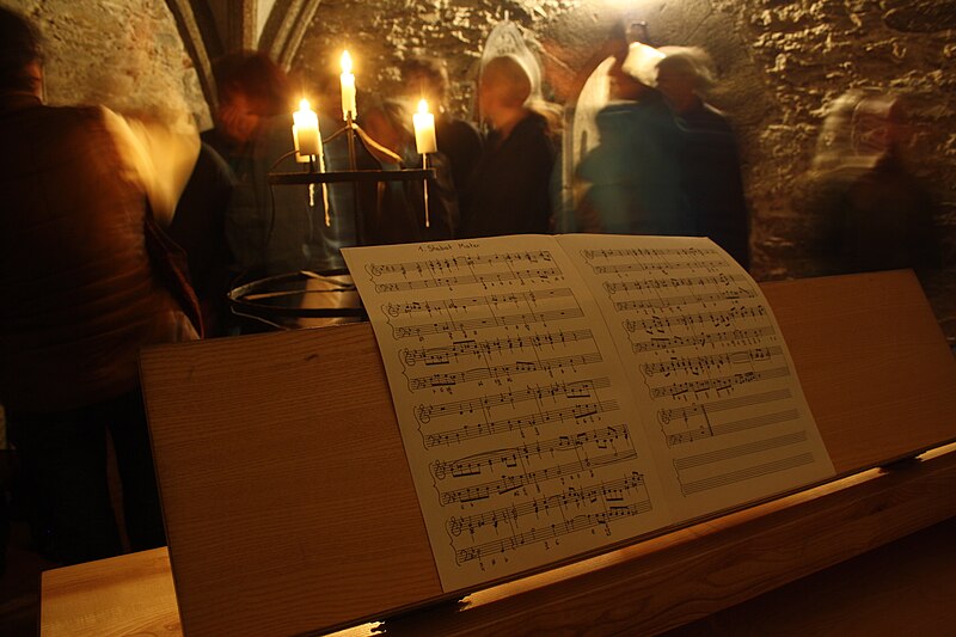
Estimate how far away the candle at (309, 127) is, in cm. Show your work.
Edge pixels: (301, 99), (311, 162)
Real size ≈ 16.4 cm
Size in pixels = sqrt((311 - 301)^2 + (162 - 99)^2) = 64 px
Focal length ≈ 670 px
Distance from the camera = focal length * real size / size in pixels = 670 * 16.4 / 64 = 171.7 cm
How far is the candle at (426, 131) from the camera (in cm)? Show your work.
Edge pixels: (421, 99), (427, 154)
Real size ≈ 15.4 cm
Size in pixels = sqrt((427 - 421)^2 + (154 - 99)^2) = 55 px
Distance from the camera = focal length * real size / size in pixels = 670 * 15.4 / 55 = 187.6 cm
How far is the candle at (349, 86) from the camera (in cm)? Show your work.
Edge pixels: (346, 50), (350, 121)
Real size ≈ 19.6 cm
Size in pixels = sqrt((350 - 346)^2 + (121 - 50)^2) = 71 px
Distance from the camera = focal length * real size / size in pixels = 670 * 19.6 / 71 = 185.0 cm
